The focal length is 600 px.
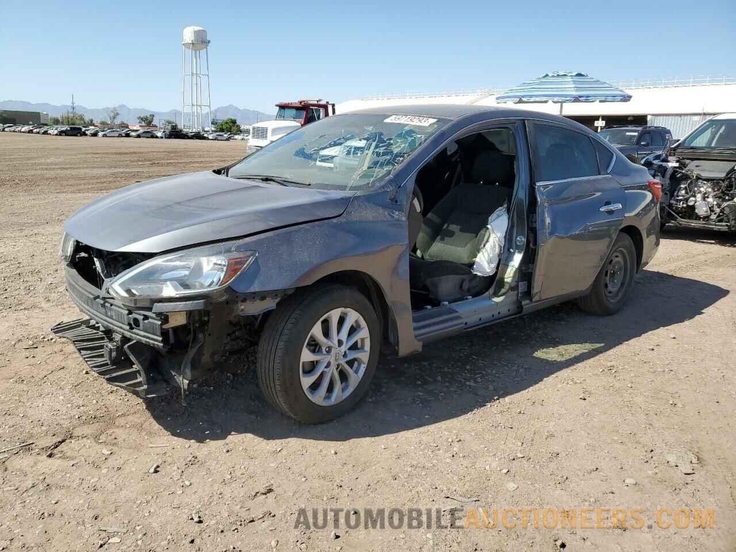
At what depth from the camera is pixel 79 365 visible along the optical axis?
4.08 meters

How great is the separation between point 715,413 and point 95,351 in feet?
12.6

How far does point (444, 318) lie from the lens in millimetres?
4031

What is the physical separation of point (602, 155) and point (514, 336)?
5.85 ft

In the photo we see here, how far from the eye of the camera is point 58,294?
5500 millimetres

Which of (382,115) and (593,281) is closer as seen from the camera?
(382,115)

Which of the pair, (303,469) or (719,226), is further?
(719,226)

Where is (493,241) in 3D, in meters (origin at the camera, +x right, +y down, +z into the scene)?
(0.98, -0.27, 4.70)

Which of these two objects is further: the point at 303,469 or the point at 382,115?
the point at 382,115

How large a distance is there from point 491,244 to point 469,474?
6.91 ft

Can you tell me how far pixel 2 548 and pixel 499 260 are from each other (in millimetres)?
3502

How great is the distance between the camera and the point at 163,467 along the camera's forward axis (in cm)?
302

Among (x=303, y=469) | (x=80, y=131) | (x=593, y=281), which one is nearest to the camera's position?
(x=303, y=469)

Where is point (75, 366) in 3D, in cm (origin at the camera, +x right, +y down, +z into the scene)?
(-197, 61, 406)

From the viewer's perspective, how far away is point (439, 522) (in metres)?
2.71

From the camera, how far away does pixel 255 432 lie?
3367 millimetres

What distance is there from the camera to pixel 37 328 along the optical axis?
4676 millimetres

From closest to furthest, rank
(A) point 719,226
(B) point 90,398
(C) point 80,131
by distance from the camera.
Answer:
(B) point 90,398
(A) point 719,226
(C) point 80,131

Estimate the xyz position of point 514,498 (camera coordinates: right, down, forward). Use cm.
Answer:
(70, 107, 289)

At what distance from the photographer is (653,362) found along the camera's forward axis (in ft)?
15.1

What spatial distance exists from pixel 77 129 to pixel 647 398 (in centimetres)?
7755

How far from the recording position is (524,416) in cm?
371

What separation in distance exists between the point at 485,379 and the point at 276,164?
2.10 m
